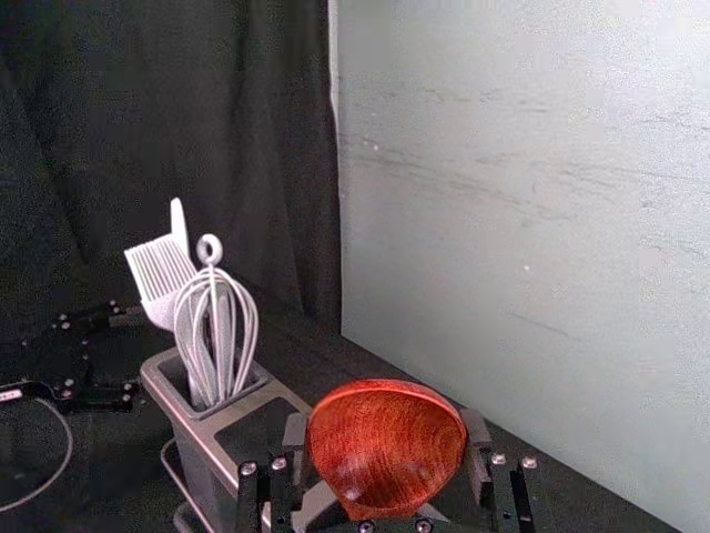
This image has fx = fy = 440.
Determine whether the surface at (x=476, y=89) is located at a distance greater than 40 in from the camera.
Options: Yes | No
No
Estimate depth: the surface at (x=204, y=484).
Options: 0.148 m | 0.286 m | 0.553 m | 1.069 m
0.286 m
